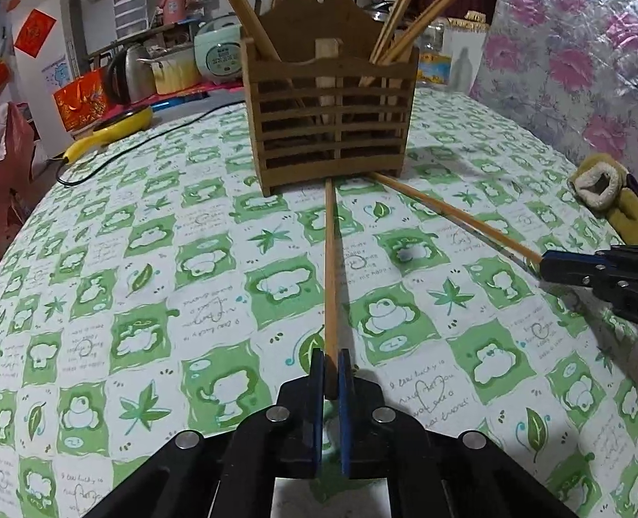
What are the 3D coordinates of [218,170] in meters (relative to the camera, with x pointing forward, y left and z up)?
(0.289, 0.107, 0.096)

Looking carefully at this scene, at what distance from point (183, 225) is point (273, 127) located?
107 mm

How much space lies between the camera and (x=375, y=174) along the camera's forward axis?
268mm

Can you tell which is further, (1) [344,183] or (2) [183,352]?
(1) [344,183]

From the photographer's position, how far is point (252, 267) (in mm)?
185

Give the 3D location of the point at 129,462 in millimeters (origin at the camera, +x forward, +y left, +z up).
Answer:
(90, 92, -93)

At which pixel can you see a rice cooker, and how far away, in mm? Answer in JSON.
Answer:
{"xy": [221, 53], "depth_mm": 639}

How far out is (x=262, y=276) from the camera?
179 mm

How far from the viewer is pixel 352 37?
222 millimetres

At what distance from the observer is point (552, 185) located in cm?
29.7

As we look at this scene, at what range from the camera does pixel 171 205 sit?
0.794ft

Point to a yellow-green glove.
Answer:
(614,195)

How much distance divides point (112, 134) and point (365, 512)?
2.269 feet

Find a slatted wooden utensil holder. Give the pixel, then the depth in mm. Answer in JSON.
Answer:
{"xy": [330, 119], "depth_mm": 224}

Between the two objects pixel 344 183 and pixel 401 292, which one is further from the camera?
pixel 344 183

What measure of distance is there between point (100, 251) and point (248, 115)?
17.2 cm

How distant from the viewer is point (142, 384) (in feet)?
0.40

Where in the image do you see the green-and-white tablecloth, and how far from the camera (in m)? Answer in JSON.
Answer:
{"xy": [164, 294], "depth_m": 0.167}

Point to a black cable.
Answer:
[150,140]

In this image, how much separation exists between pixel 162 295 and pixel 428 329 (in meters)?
0.16

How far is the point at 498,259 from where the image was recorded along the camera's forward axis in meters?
0.19

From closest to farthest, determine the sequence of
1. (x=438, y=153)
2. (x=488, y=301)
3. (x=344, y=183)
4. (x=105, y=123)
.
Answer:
(x=488, y=301) → (x=344, y=183) → (x=438, y=153) → (x=105, y=123)

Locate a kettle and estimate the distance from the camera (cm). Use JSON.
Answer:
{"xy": [133, 74], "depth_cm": 66.7}
